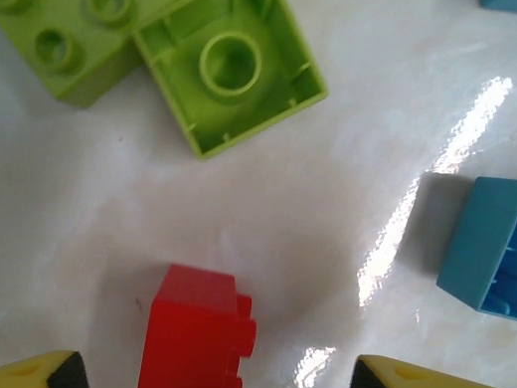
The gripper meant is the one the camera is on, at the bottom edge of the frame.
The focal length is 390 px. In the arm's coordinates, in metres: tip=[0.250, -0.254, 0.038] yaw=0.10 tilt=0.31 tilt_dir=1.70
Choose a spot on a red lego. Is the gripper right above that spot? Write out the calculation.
Red lego: pixel (202, 328)
Going straight down, the gripper lands at: (217, 372)
Error right in the image: about -0.004 m
Error up in the image: about 0.012 m
Image right, in the arm's axes = (cos(yaw), sin(yaw)) = (cos(0.10), sin(0.10)) = (0.995, 0.100)
Image up, in the arm's axes = (-sin(yaw), cos(yaw)) = (-0.100, 0.995)
Move = error right * image right + error up * image up = -0.004 * (0.995, 0.100) + 0.012 * (-0.100, 0.995) = (-0.005, 0.012) m
Target = tip + move = (0.250, -0.254) + (-0.005, 0.012) = (0.245, -0.242) m
Length of the move = sqrt((-0.005)^2 + 0.012^2) = 0.013 m
Lined up (within 0.02 m)? 0.013 < 0.02, so yes
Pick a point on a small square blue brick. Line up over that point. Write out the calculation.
Small square blue brick: pixel (489, 272)
Going straight down, the gripper lands at: (217, 372)
Error right in the image: about 0.064 m
Error up in the image: about 0.024 m
Image right, in the arm's axes = (cos(yaw), sin(yaw)) = (cos(0.10), sin(0.10)) = (0.995, 0.100)
Image up, in the arm's axes = (-sin(yaw), cos(yaw)) = (-0.100, 0.995)
Move = error right * image right + error up * image up = 0.064 * (0.995, 0.100) + 0.024 * (-0.100, 0.995) = (0.061, 0.030) m
Target = tip + move = (0.250, -0.254) + (0.061, 0.030) = (0.311, -0.224) m
Length of the move = sqrt(0.061^2 + 0.030^2) = 0.068 m
Lined up before moving (within 0.02 m)? 0.068 >= 0.02, so no
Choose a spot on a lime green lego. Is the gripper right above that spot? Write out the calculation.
Lime green lego: pixel (226, 53)
Going straight down, the gripper lands at: (217, 372)
Error right in the image: about 0.001 m
Error up in the image: about 0.074 m
Image right, in the arm's axes = (cos(yaw), sin(yaw)) = (cos(0.10), sin(0.10)) = (0.995, 0.100)
Image up, in the arm's axes = (-sin(yaw), cos(yaw)) = (-0.100, 0.995)
Move = error right * image right + error up * image up = 0.001 * (0.995, 0.100) + 0.074 * (-0.100, 0.995) = (-0.006, 0.074) m
Target = tip + move = (0.250, -0.254) + (-0.006, 0.074) = (0.244, -0.180) m
Length of the move = sqrt((-0.006)^2 + 0.074^2) = 0.074 m
Lined up (within 0.02 m)? 0.074 >= 0.02, so no
